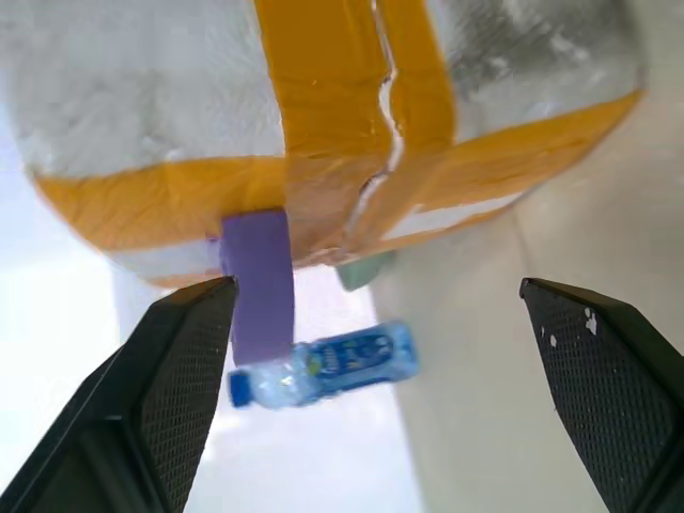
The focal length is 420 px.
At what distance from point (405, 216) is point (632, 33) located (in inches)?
4.06

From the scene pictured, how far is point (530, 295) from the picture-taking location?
0.337 feet

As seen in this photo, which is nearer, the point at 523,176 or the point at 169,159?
the point at 169,159

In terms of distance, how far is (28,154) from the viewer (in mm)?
100

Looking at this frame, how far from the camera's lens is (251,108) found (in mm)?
106

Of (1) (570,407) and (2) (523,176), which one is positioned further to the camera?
(2) (523,176)

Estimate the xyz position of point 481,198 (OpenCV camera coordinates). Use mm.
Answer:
(66, -28, 198)

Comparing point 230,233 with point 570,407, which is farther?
point 230,233

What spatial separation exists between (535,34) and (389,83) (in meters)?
0.06

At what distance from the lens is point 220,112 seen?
0.11 m

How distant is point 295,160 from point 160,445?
0.07m

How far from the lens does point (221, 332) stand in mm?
92

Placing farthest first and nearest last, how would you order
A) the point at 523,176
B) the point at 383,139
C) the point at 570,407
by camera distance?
1. the point at 523,176
2. the point at 383,139
3. the point at 570,407

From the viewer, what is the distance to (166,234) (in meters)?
0.14

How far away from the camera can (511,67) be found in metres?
0.14

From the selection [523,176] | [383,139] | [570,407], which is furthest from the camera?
[523,176]

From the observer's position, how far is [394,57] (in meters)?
0.12

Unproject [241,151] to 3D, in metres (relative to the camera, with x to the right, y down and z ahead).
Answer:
(-0.025, -0.027, 0.108)

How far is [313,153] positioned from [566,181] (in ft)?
0.45

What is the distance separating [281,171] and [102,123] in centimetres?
4.5

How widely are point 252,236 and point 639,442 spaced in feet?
0.36

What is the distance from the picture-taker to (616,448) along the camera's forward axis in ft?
0.23

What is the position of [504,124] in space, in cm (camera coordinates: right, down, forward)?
(5.3, -4.4, 13.6)
